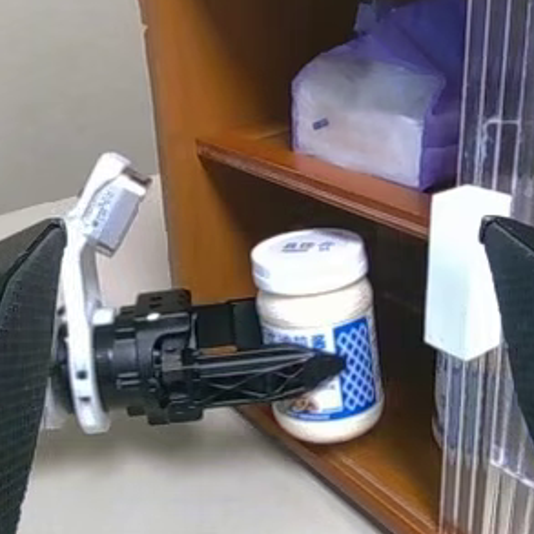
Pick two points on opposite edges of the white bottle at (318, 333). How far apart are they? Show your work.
Actual size ≈ 9.9 cm
Opposite edges: (304, 230), (334, 441)
Size in the image = √((334 − 304)² + (441 − 230)²) = 213 px
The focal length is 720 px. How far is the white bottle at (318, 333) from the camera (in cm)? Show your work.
Depth = focal length × actual size ÷ size in the image = 720 × 9.9 ÷ 213 = 33.5 cm
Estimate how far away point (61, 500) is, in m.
0.371
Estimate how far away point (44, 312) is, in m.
0.099
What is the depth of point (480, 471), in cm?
26.4
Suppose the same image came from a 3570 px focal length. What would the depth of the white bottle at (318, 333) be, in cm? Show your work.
Depth = focal length × actual size ÷ size in the image = 3570 × 9.9 ÷ 213 = 165.9 cm
